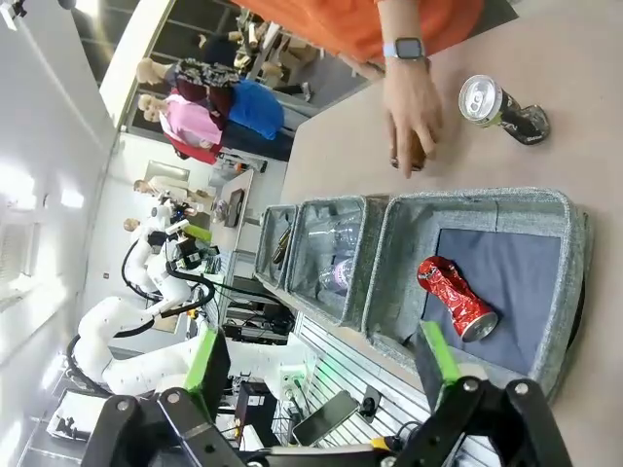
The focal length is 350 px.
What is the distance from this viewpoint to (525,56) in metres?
0.401

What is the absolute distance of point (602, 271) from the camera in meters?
0.279

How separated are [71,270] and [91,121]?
6.613 feet

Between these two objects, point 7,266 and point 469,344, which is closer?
point 469,344

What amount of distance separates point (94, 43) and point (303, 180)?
17.220ft

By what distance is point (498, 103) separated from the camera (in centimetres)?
31.4

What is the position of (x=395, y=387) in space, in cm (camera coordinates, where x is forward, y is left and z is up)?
(72.9, -18.6, -32.9)

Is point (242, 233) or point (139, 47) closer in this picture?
point (242, 233)

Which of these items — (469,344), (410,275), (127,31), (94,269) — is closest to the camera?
(469,344)

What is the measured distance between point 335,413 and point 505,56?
776 millimetres

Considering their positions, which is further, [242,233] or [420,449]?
[242,233]

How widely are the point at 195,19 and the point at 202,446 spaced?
6.261 m

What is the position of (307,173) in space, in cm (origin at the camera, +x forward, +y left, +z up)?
(107.9, 1.6, 20.6)

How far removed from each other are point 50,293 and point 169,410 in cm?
436.5

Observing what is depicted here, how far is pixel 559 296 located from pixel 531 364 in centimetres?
11.9

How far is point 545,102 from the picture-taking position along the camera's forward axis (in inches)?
14.52

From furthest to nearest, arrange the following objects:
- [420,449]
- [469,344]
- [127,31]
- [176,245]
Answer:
[127,31] → [176,245] → [469,344] → [420,449]

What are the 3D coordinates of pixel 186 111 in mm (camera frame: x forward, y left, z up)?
(2568, 1001, 1027)

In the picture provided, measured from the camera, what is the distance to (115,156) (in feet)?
17.098

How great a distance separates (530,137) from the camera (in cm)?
37.5

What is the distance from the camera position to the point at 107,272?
17.018ft

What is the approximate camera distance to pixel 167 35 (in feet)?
15.346

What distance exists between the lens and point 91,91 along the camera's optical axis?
339.2 centimetres
